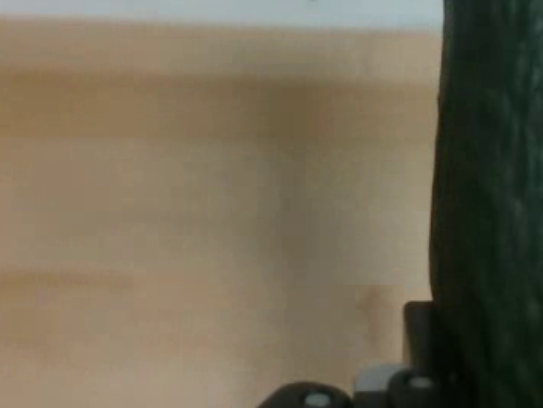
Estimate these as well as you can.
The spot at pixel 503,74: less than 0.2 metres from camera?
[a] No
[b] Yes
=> [b]
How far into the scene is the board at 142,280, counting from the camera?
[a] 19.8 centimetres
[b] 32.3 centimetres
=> [b]
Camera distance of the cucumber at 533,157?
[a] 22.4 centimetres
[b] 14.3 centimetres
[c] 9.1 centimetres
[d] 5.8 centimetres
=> [b]
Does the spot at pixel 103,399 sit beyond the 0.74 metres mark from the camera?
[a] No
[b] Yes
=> [a]
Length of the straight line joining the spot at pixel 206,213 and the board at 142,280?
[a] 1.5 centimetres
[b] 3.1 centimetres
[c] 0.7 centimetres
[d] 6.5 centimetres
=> [b]
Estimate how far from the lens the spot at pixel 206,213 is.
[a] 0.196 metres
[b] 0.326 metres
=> [b]
